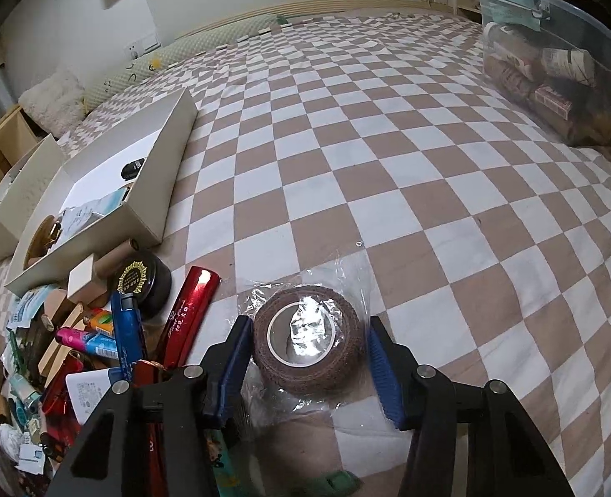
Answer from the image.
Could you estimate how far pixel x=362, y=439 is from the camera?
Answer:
Looks like 9.0 cm.
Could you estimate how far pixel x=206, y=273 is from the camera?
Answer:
Looks like 14.8 cm.
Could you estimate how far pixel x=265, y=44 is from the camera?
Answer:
Looks like 56.7 cm.
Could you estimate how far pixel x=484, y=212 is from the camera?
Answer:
Looks like 14.5 cm.
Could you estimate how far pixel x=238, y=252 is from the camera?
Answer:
Looks like 16.3 cm.
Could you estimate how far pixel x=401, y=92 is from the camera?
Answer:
Looks like 26.1 cm.
